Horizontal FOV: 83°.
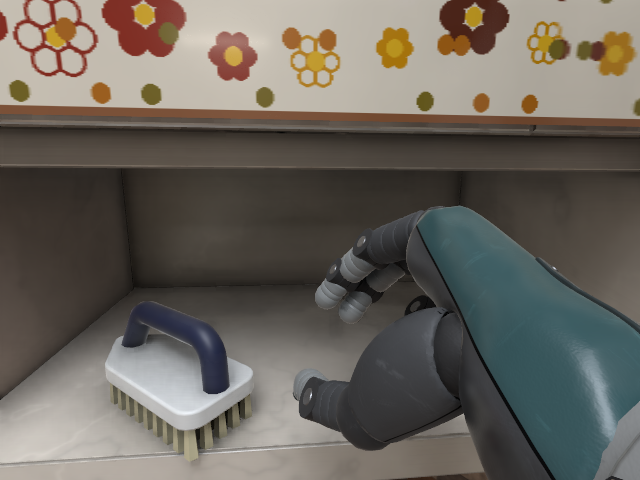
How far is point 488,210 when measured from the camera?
0.426m

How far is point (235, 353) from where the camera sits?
1.039ft

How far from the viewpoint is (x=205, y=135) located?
202mm

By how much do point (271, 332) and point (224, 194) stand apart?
19.8 cm

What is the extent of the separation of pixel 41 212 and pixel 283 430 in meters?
0.263

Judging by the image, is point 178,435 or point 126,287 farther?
point 126,287

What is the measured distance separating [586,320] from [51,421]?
0.965ft

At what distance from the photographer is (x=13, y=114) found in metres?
0.164

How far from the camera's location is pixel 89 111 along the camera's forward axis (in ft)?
0.541

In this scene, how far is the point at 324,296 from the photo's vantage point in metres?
0.196

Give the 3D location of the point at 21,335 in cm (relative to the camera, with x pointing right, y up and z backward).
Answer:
(-22.8, -7.3, -27.6)

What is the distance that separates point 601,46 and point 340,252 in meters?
0.352

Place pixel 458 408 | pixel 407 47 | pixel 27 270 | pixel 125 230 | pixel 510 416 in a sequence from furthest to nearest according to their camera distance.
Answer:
pixel 125 230 → pixel 27 270 → pixel 407 47 → pixel 458 408 → pixel 510 416

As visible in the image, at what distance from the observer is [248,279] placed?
48.9 centimetres

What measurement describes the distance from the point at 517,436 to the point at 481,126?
0.159 metres

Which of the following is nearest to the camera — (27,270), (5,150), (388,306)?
(5,150)

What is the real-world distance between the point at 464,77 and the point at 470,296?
0.131 m

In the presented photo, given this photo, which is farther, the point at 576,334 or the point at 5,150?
the point at 5,150

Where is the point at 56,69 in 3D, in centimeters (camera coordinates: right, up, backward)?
(-11.7, 7.6, -16.0)

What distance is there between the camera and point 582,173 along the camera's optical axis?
11.45 inches

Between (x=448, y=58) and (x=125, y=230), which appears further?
(x=125, y=230)

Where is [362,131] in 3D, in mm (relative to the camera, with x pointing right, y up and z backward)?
(24, 60, -201)

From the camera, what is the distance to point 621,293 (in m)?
0.258
